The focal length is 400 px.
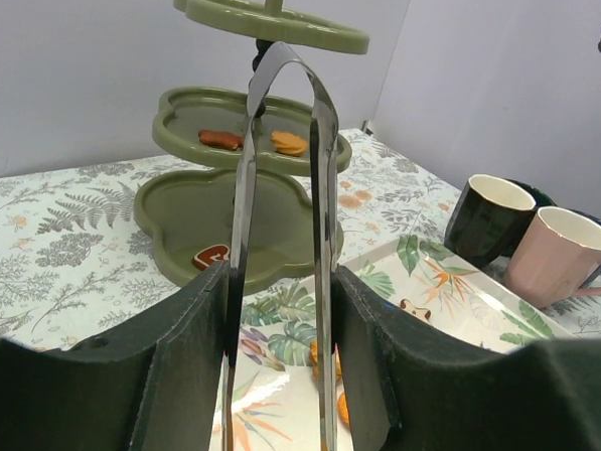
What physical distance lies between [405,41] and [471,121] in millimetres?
239

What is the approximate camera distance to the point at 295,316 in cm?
41.5

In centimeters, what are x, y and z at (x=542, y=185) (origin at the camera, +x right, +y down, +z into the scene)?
(41.0, -6.7, 68.0)

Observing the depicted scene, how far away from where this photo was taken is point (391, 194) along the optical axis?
0.685m

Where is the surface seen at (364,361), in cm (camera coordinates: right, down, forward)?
(1.4, 3.0, 8.6)

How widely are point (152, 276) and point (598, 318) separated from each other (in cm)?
55.9

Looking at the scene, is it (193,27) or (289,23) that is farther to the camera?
(193,27)

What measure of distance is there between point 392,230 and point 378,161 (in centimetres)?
23.5

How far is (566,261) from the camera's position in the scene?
450mm

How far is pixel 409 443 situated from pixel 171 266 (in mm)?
395

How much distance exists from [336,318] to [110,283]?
35.4 centimetres

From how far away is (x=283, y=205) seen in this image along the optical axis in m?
0.584

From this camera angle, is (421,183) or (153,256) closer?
(153,256)

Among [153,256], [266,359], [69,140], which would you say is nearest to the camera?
[266,359]

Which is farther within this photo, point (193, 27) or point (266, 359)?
point (193, 27)

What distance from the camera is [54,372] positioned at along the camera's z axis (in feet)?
0.132

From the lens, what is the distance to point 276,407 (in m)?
0.329

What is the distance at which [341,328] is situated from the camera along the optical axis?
0.117 meters

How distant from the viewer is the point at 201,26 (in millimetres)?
575

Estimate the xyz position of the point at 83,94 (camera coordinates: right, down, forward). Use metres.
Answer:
(-0.298, -0.180, 0.526)

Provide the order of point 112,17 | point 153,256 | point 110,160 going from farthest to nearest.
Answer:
point 110,160, point 112,17, point 153,256

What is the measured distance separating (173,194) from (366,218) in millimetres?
288

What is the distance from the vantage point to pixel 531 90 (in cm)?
66.4
